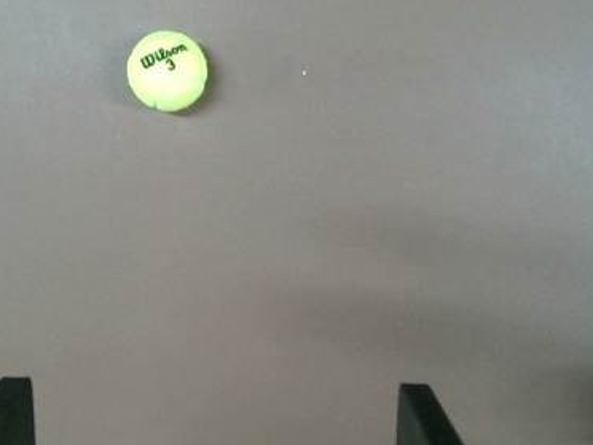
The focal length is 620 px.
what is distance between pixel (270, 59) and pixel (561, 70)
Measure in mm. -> About 272mm
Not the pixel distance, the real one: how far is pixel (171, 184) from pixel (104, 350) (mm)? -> About 175mm
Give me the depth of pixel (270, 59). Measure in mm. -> About 561mm
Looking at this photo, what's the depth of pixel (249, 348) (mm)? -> About 606mm
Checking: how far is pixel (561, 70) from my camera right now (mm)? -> About 582mm
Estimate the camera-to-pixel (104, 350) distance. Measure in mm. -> About 596mm
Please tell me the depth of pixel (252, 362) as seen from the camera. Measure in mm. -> About 609mm
